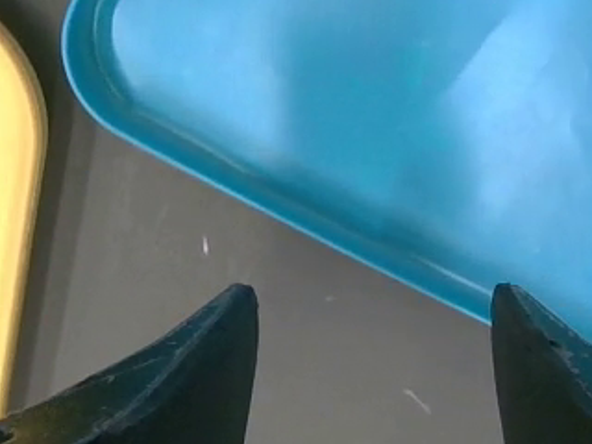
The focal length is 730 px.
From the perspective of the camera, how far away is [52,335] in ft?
0.721

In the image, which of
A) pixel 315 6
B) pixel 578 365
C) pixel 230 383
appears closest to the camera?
pixel 578 365

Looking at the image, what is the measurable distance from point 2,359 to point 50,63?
0.085 m

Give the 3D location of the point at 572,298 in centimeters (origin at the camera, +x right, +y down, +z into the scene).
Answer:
(7.8, 2.2, 19.9)

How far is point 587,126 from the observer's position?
182 millimetres

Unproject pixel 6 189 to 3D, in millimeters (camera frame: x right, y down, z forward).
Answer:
(-76, -9, 202)

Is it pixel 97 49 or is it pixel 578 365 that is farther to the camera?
pixel 97 49

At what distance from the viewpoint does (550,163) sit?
0.186m

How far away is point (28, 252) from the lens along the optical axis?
202 millimetres

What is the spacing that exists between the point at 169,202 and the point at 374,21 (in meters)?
0.073

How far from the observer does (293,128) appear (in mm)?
190

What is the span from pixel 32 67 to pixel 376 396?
131 millimetres

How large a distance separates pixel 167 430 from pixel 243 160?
0.369 ft

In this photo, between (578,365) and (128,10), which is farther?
(128,10)

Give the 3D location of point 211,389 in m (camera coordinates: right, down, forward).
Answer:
(-0.012, 0.025, 0.111)

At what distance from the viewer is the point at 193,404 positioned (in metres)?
0.100

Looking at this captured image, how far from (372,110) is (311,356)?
0.247 ft

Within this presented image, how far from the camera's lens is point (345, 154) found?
19.1 cm

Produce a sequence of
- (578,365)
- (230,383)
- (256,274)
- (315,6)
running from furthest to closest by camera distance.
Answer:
(256,274) > (315,6) > (230,383) > (578,365)

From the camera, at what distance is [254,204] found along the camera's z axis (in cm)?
19.4

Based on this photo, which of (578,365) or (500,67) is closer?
(578,365)

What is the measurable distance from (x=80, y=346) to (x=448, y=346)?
0.107 m

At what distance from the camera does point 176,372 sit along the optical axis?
100 millimetres
